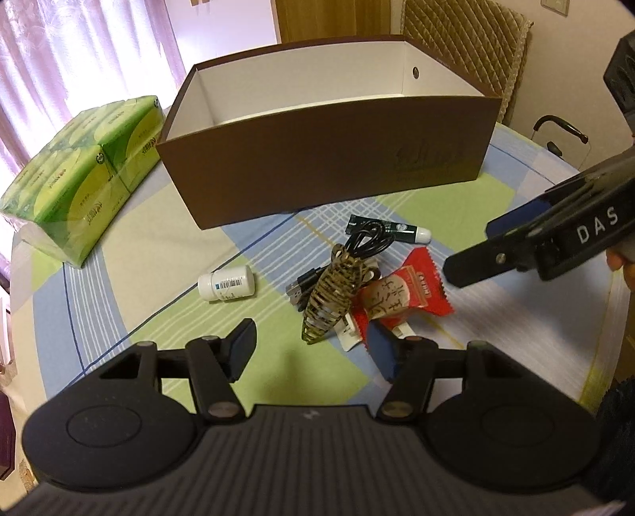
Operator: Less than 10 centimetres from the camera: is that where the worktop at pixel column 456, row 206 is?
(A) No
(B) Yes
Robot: A
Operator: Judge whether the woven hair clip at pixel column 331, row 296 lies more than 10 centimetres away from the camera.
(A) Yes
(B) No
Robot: A
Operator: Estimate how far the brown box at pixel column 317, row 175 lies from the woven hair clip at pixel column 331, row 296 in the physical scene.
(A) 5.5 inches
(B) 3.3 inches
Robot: A
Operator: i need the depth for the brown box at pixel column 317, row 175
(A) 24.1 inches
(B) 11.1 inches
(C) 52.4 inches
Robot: B
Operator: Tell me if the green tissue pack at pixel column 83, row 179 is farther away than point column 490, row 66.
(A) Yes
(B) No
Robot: B
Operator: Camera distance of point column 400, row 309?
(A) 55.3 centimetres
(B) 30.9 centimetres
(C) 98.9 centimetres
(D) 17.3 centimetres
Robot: D
